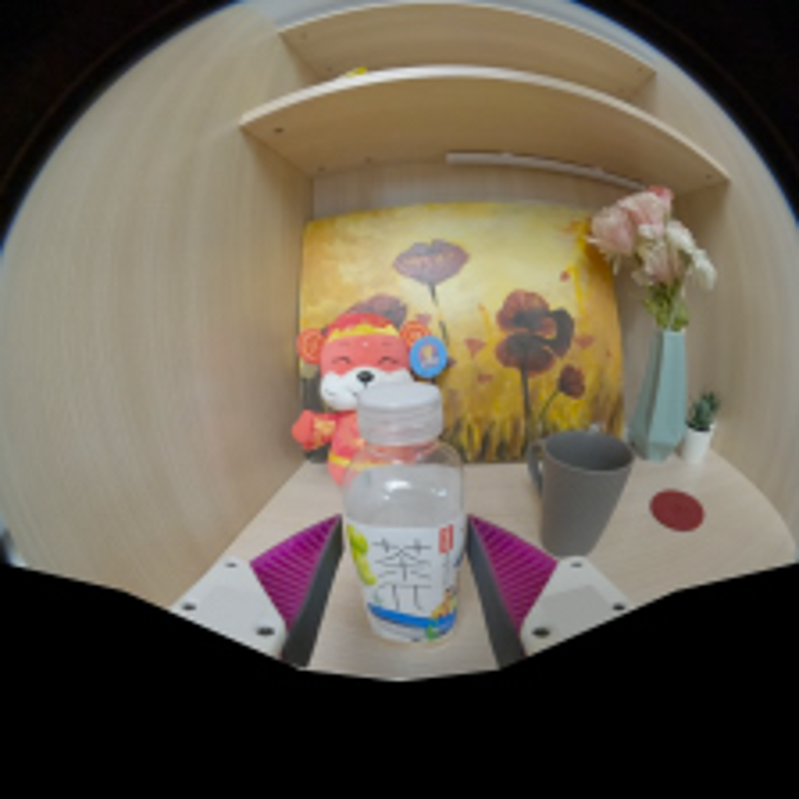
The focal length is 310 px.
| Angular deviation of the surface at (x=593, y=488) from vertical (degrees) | 10 |
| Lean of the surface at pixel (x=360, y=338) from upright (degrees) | 37 |
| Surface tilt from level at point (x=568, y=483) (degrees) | 81 |
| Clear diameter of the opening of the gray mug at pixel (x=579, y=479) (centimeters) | 8.3 |
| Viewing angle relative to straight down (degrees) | 75 |
